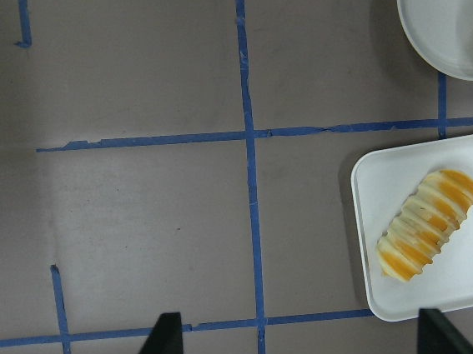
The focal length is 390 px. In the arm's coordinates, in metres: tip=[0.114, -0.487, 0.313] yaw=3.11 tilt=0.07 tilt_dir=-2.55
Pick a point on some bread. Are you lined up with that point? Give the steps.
Bread: at (432, 212)
Going straight down, the gripper lands at: (264, 209)
Error right in the image ≈ 0.191 m
Error up in the image ≈ -0.005 m
Image right, in the arm's axes = (cos(yaw), sin(yaw)) = (cos(3.11), sin(3.11)) = (-1.000, 0.032)
Image up, in the arm's axes = (-sin(yaw), cos(yaw)) = (-0.032, -1.000)
Move = error right * image right + error up * image up = 0.191 * (-1.000, 0.032) + (-0.005) * (-0.032, -1.000) = (-0.191, 0.011) m
Goal = tip + move = (0.114, -0.487) + (-0.191, 0.011) = (-0.077, -0.476) m
Length of the move = sqrt((-0.191)^2 + 0.011^2) = 0.191 m
Lined up (within 0.02 m)? 0.191 >= 0.02, so no
